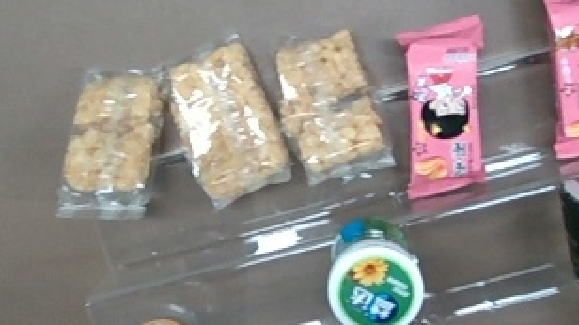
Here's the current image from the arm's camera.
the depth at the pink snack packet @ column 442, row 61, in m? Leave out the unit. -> 0.494
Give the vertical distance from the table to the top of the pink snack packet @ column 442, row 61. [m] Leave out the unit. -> 0.066
